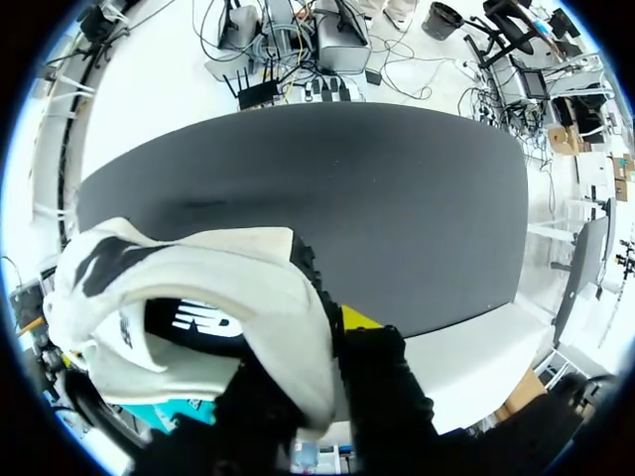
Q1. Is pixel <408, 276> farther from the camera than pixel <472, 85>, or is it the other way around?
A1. Pixel <472, 85>, by depth.

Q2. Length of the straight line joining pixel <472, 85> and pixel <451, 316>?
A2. Best guess: 63.0 inches.

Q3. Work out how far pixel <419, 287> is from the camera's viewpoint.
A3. Roughly 12.4 inches.

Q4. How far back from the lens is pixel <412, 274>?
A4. It's roughly 12.2 inches from the lens.

